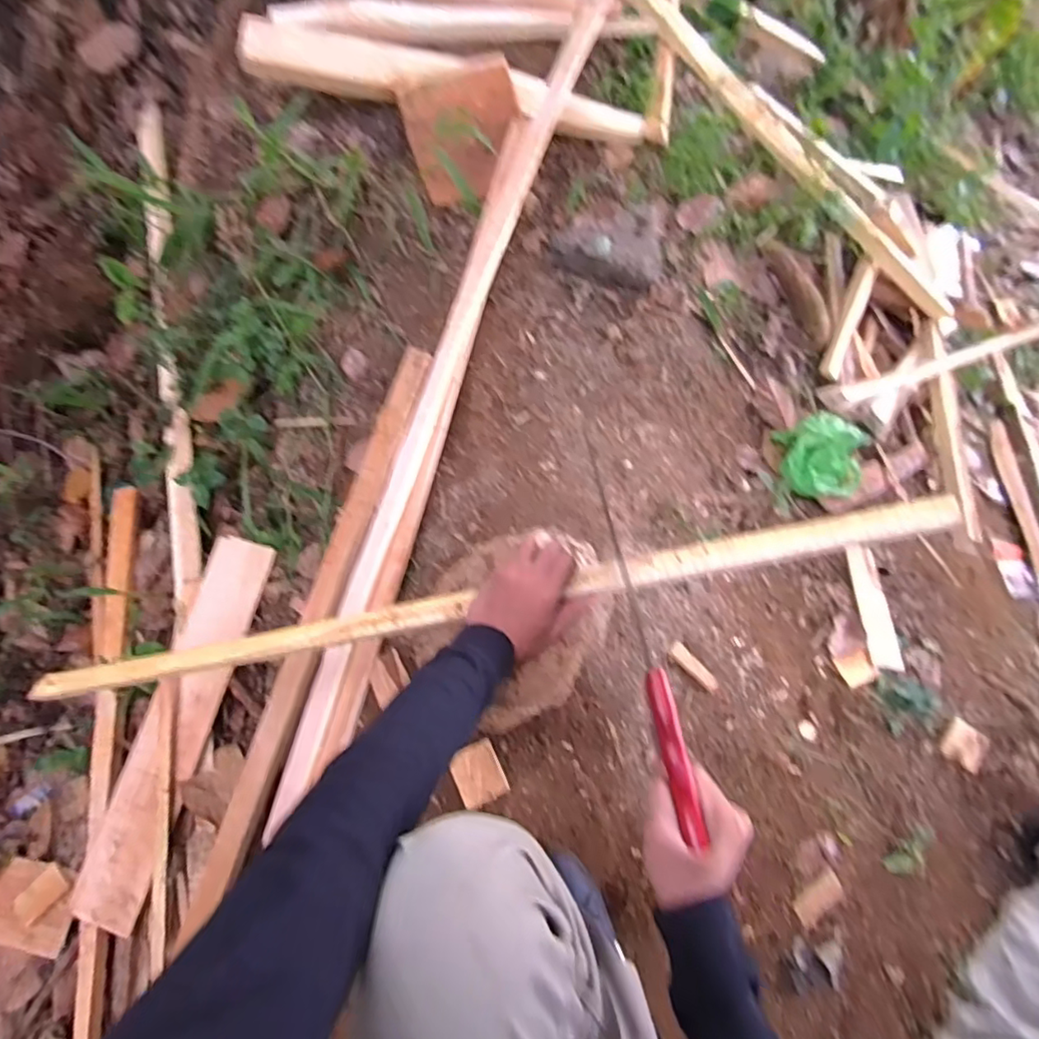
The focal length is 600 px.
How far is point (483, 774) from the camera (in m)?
0.720
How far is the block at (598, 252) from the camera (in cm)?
94.6
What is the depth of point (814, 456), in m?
0.984
